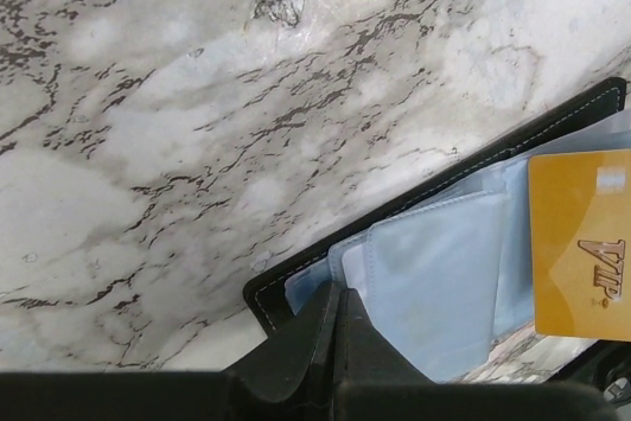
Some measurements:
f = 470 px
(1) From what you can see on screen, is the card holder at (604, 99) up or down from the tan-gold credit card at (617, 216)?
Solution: Up
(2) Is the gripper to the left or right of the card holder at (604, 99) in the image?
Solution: Left
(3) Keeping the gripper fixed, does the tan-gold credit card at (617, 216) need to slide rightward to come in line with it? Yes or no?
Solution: No
